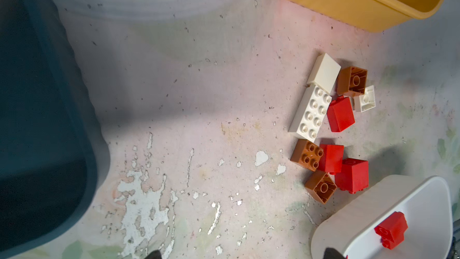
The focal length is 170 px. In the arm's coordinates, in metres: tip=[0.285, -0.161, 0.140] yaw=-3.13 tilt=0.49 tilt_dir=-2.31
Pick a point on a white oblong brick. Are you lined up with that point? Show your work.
White oblong brick: at (309, 115)
Where the gripper would land: (207, 185)
Offset right in the picture ≈ 0.131 m
Offset up in the picture ≈ 0.080 m
Picture right, in the arm's axes = (cos(yaw), sin(yaw)) = (cos(-3.13), sin(-3.13)) = (-1.000, -0.012)
Picture up, in the arm's axes = (-sin(yaw), cos(yaw)) = (0.012, -1.000)
Move = offset right · picture right + offset up · picture up = 0.131 · (-1.000, -0.012) + 0.080 · (0.012, -1.000) = (-0.130, -0.082) m
Target = tip + move = (0.285, -0.161) + (-0.130, -0.082) = (0.155, -0.243) m
Length of the move = √((-0.130)² + (-0.082)²) = 0.154 m
Lined up (within 0.02 m)? 0.154 ≥ 0.02, so no
